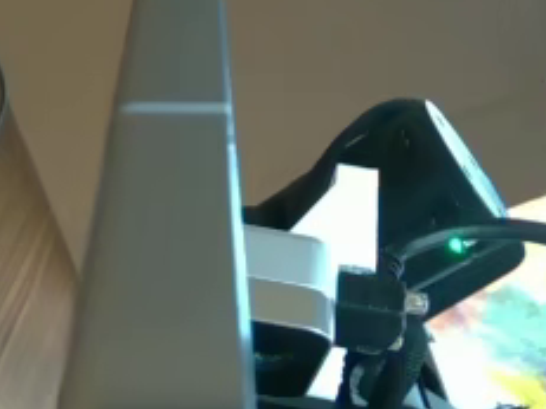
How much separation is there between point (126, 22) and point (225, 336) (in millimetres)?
888

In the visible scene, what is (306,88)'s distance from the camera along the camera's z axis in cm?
93.9

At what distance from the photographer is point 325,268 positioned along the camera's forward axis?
168mm

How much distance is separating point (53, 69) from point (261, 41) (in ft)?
0.854

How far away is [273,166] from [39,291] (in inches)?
12.91

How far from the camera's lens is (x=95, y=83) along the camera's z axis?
0.935 m

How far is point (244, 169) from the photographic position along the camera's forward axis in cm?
98.1

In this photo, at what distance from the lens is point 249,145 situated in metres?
0.968

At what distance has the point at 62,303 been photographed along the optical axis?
94.5 cm

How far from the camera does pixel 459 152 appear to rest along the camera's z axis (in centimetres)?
26.0

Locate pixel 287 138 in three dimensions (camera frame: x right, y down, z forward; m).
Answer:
(0.014, -0.083, 0.965)

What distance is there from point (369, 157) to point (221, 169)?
193 mm

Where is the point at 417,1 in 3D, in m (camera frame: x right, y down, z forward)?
(0.163, -0.236, 0.905)

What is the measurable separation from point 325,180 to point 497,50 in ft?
2.412

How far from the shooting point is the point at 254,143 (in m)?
0.966

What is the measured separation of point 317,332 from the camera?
165 millimetres

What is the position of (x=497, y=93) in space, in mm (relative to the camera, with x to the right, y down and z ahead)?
(266, -135, 958)
